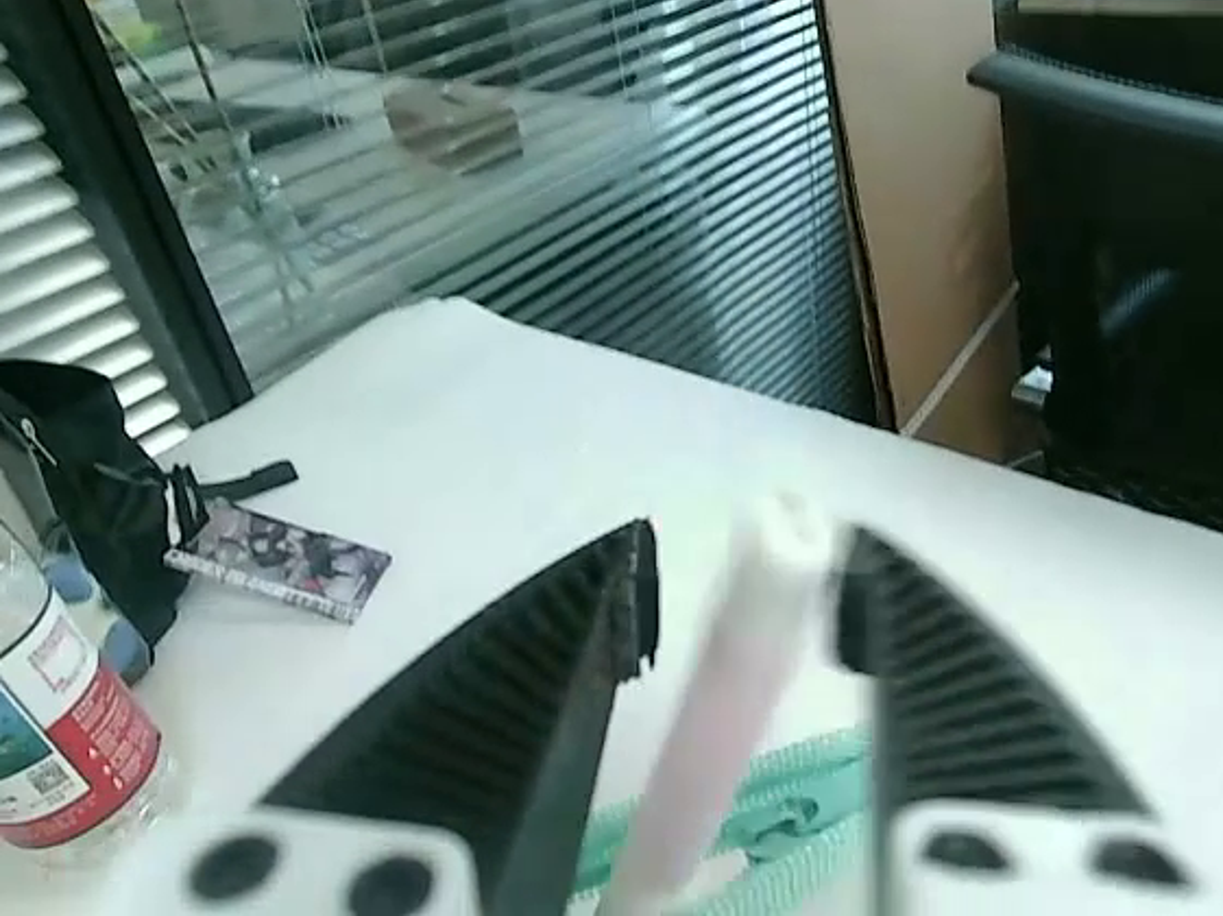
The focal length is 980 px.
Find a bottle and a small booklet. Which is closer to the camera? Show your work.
Bottle: pixel (55, 722), depth ≈ 35.2 cm
Small booklet: pixel (280, 557), depth ≈ 51.7 cm
Comparison: 35.2 < 51.7
Closer: bottle
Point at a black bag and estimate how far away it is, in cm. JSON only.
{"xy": [88, 480], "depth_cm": 44.5}
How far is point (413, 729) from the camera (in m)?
0.093
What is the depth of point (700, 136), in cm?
99.1
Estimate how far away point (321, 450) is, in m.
0.629
